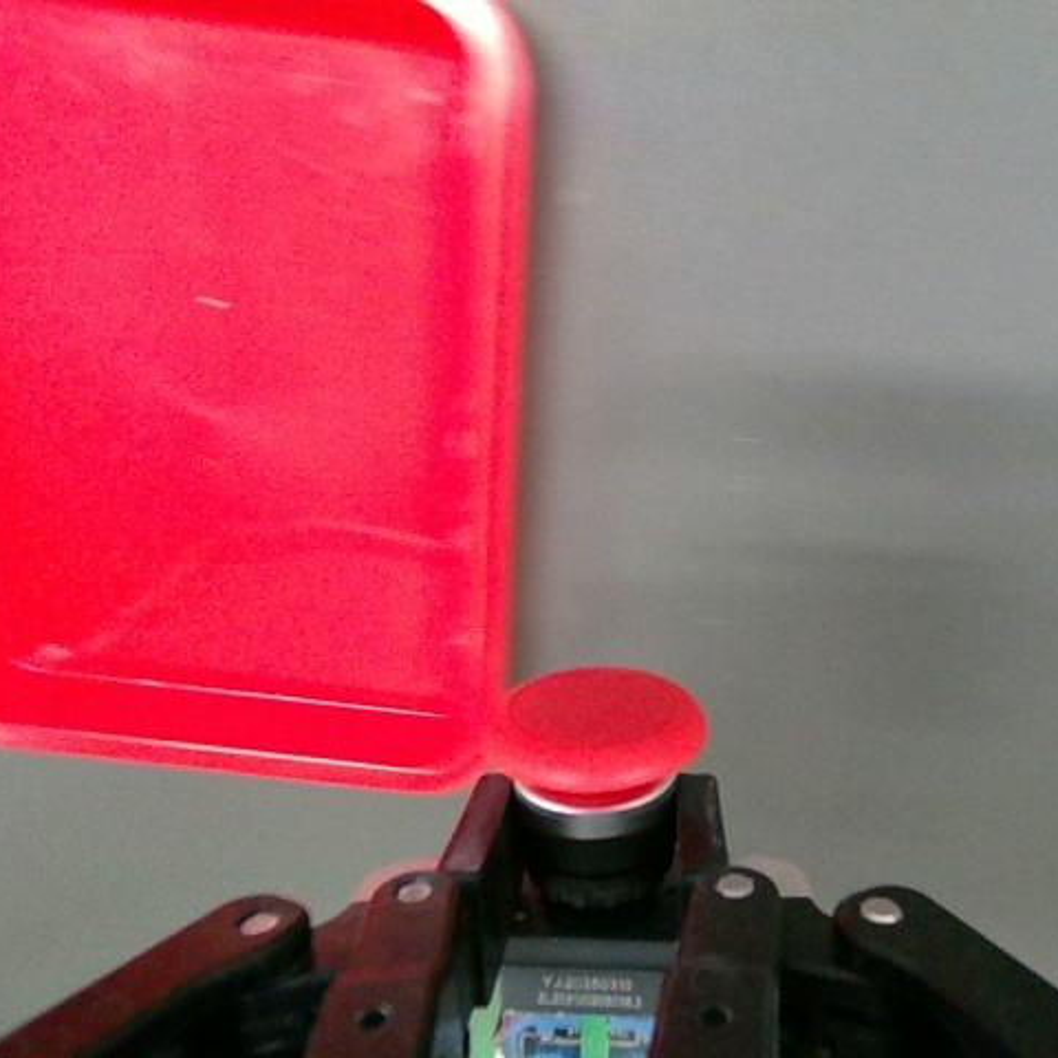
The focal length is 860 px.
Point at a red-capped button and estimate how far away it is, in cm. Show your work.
Position in the image: (607, 730)
Opposite edges: (490, 736), (706, 736)
Apparent size = 706 − 490 = 216 px
True size ≈ 3.7 cm
Distance from the camera = focal length × true size ÷ apparent size = 860 × 3.7 ÷ 216 = 14.7 cm
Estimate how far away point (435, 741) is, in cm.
40.4
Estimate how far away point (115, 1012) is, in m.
0.093
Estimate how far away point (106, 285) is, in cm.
33.3
